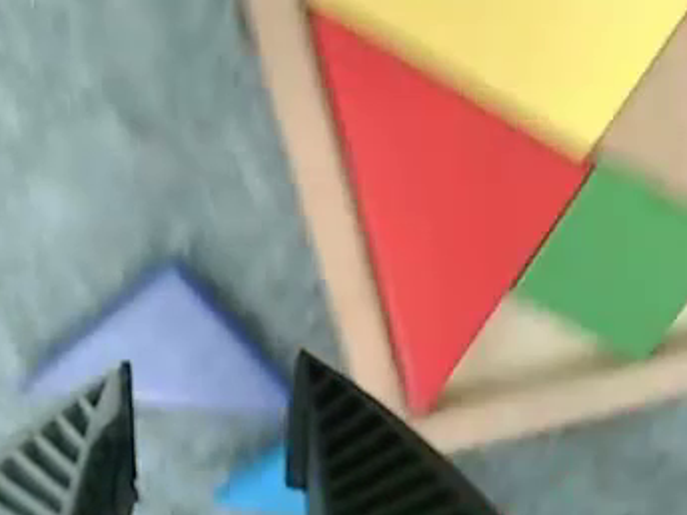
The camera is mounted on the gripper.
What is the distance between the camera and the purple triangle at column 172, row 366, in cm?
19.6
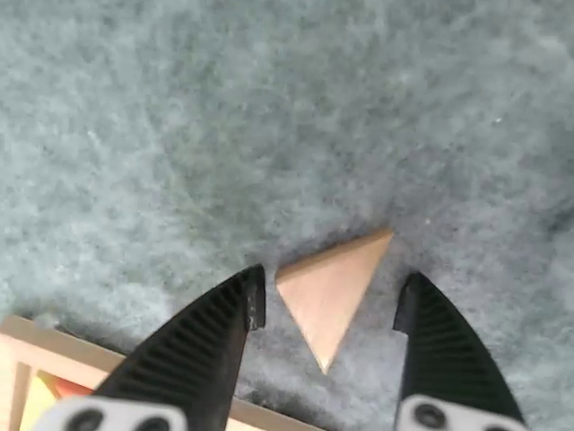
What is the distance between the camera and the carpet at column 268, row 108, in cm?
10.6
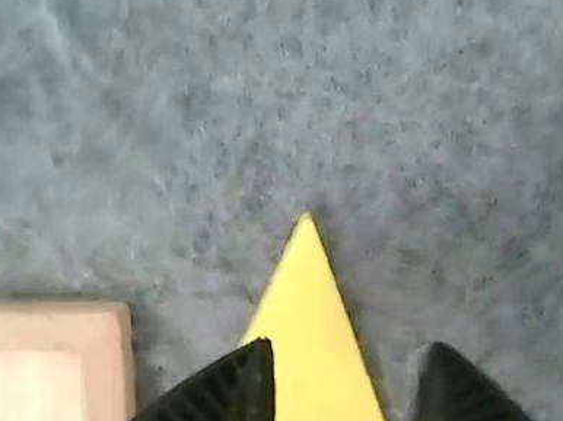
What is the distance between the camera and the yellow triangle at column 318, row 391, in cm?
16.3
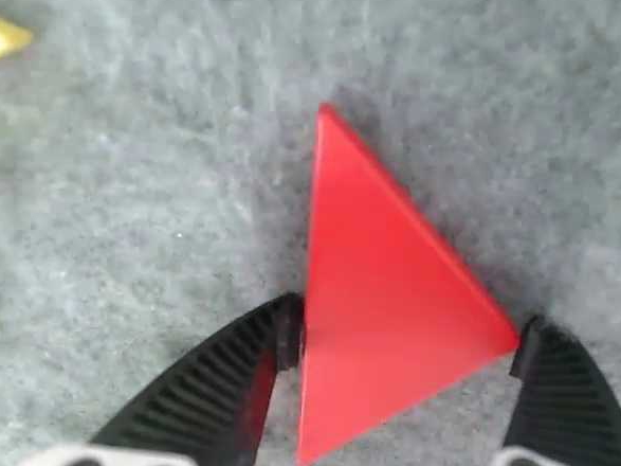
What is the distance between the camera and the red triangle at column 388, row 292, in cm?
10.5
